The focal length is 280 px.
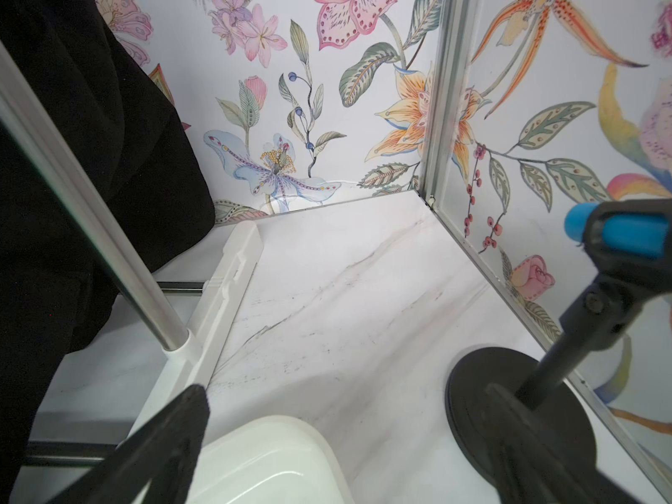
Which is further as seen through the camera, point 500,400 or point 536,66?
point 536,66

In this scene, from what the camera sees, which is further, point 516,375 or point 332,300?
point 332,300

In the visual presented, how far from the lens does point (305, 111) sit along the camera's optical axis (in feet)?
1.48

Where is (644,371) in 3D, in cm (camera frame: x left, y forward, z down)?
(-28.3, 25.5, 10.1)

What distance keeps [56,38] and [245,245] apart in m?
0.24

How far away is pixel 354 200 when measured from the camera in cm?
51.9

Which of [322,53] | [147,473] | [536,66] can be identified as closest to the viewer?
[147,473]

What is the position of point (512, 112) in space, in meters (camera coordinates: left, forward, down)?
(-0.224, 0.346, -0.165)

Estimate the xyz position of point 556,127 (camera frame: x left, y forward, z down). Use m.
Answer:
(-0.239, 0.295, -0.126)

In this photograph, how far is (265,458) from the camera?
21.9 centimetres

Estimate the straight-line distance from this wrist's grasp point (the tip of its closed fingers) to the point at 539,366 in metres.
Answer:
0.18

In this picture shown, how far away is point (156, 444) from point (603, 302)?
0.20 meters

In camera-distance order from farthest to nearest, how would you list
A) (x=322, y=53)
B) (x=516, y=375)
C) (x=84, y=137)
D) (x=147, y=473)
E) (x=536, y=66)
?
(x=322, y=53), (x=536, y=66), (x=516, y=375), (x=84, y=137), (x=147, y=473)

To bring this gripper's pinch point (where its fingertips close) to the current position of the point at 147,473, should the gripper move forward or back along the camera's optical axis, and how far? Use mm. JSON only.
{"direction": "back", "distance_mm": 25}

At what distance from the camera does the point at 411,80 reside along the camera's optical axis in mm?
445

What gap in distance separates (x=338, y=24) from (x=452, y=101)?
0.675ft

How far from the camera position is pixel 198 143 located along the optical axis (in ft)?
1.48

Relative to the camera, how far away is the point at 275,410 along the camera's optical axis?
0.27m

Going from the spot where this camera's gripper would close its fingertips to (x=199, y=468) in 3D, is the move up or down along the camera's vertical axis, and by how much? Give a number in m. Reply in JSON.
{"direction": "down", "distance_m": 0.089}

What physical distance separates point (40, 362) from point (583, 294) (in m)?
0.36

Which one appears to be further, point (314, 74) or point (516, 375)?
point (314, 74)

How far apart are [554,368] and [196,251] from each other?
0.45 m

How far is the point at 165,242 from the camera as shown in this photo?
1.341ft

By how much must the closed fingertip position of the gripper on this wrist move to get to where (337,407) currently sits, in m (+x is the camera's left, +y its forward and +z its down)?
(0.002, 0.173, 0.088)

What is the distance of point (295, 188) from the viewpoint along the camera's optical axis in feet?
1.74

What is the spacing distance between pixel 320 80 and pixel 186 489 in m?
0.46

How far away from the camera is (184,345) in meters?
0.26
